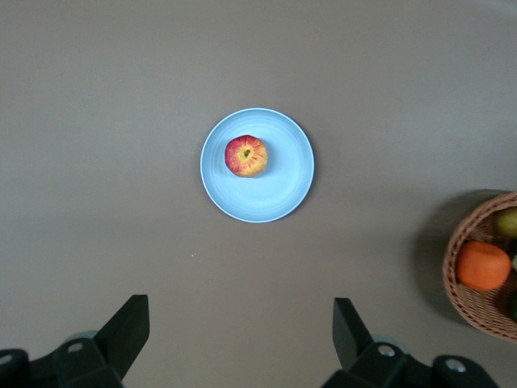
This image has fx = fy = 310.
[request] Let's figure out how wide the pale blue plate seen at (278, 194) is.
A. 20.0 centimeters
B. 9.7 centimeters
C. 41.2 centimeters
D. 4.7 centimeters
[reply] A. 20.0 centimeters
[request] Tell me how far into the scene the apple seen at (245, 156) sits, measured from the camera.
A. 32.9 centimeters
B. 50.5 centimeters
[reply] B. 50.5 centimeters
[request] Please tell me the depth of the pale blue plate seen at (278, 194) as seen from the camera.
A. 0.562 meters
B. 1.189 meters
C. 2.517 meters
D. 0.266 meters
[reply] A. 0.562 meters
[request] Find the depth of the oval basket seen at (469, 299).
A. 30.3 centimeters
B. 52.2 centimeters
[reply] B. 52.2 centimeters
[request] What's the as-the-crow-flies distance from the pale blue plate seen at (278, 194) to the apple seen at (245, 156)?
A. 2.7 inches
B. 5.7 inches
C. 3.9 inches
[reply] C. 3.9 inches
